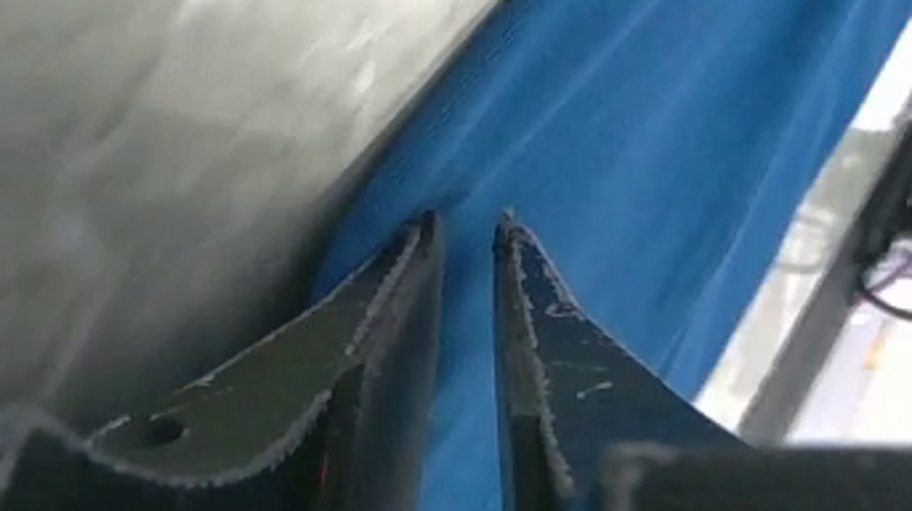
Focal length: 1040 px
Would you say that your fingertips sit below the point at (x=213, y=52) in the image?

yes

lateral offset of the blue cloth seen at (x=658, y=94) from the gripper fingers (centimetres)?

right by 3.7

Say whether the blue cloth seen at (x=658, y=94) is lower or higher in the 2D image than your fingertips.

higher

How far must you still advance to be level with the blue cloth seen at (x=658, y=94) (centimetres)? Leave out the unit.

5.5

